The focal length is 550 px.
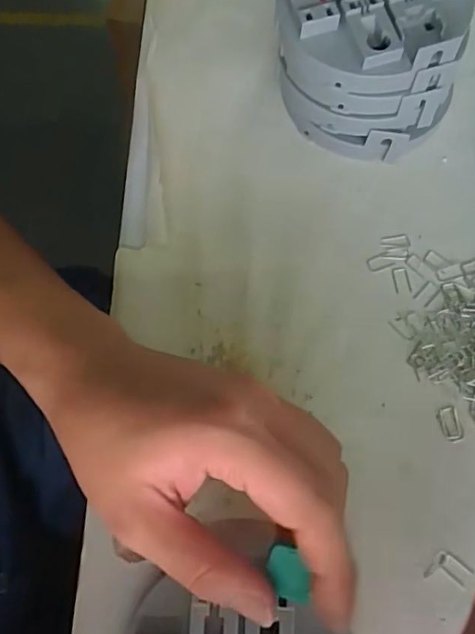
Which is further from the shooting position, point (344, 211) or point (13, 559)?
point (13, 559)

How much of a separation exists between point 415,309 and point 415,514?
108mm

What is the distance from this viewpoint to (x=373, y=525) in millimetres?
273

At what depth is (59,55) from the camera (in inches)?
51.28

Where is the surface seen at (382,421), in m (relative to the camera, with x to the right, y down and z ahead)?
(0.075, 0.054, 0.287)

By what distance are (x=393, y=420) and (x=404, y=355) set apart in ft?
0.118

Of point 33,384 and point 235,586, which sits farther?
point 33,384

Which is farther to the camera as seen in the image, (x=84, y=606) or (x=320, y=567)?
(x=84, y=606)

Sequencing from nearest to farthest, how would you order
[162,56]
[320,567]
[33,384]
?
[320,567] < [33,384] < [162,56]

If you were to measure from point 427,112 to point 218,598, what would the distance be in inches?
10.68

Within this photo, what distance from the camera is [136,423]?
0.201 metres

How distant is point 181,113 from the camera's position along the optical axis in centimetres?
34.6

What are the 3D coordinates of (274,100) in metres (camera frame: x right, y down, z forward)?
(0.023, -0.135, 0.336)

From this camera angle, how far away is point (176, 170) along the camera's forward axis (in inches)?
12.96

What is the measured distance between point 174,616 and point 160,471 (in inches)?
3.33

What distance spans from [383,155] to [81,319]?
0.208 m

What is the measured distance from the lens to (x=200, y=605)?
239 millimetres

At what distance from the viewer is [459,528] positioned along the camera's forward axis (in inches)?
10.77

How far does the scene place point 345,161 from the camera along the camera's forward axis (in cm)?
33.9

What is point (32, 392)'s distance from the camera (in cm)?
23.7

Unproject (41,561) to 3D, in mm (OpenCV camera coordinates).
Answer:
(-131, 163, 366)

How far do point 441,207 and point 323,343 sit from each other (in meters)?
0.117

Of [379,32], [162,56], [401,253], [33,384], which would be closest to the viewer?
[33,384]
